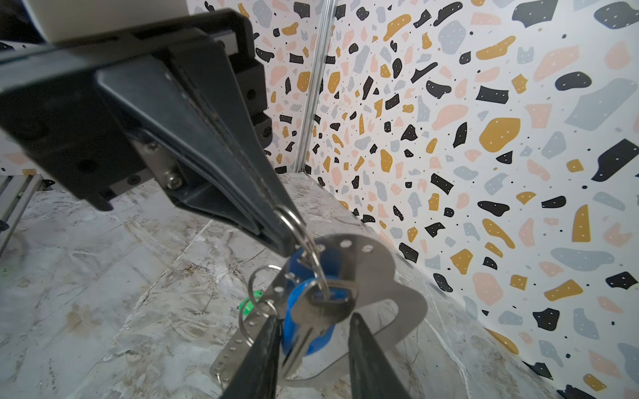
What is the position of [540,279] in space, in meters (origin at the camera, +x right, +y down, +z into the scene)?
(0.409, 0.138, 0.404)

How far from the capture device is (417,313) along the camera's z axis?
5.38 inches

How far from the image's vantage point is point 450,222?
51.5cm

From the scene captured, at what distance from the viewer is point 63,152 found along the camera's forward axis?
8.3cm

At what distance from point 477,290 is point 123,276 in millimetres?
684

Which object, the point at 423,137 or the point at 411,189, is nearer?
the point at 423,137

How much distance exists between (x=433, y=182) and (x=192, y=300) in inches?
21.53

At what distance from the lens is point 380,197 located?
659mm

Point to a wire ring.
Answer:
(298, 225)

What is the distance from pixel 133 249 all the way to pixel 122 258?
22mm

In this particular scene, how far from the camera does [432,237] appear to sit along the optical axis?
0.553m

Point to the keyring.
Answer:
(322, 274)

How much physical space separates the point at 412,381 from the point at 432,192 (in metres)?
0.366

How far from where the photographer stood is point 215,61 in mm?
92

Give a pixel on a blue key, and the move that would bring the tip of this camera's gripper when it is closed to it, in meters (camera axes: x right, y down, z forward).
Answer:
(321,341), offset (0.005, 0.016, 0.015)

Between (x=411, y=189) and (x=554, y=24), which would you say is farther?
(x=411, y=189)

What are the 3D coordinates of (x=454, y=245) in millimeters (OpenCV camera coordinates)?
(322, 104, 514)

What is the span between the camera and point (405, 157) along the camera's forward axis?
1.923 feet

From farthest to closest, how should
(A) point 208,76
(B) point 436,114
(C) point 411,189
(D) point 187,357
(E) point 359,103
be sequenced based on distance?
(E) point 359,103, (C) point 411,189, (B) point 436,114, (D) point 187,357, (A) point 208,76

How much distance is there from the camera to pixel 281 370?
10.5cm
